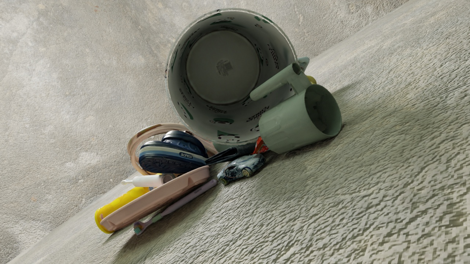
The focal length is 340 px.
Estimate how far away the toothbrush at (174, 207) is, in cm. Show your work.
Opposite edges: (134, 230), (214, 178)
Actual span parallel to the image plane ≈ 18.7 cm
Apparent span = √((214 − 134)² + (230 − 178)²) = 95 px
Distance = focal length × actual span ÷ apparent span = 340 × 18.7 ÷ 95 = 66.9 cm
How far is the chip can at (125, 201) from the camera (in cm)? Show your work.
Opposite edges: (145, 186), (103, 232)
Actual span parallel to the image plane ≈ 15.2 cm
Apparent span = √((145 − 103)² + (232 − 186)²) = 62 px
Distance = focal length × actual span ÷ apparent span = 340 × 15.2 ÷ 62 = 83.4 cm
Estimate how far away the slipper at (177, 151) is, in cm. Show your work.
Opposite edges: (140, 166), (201, 142)
Actual span parallel to the image plane ≈ 14.3 cm
Apparent span = √((201 − 140)² + (166 − 142)²) = 66 px
Distance = focal length × actual span ÷ apparent span = 340 × 14.3 ÷ 66 = 73.7 cm
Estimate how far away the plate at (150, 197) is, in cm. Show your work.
Opposite edges: (103, 227), (209, 170)
Actual span parallel to the image plane ≈ 23.5 cm
Apparent span = √((209 − 103)² + (227 − 170)²) = 120 px
Distance = focal length × actual span ÷ apparent span = 340 × 23.5 ÷ 120 = 66.6 cm
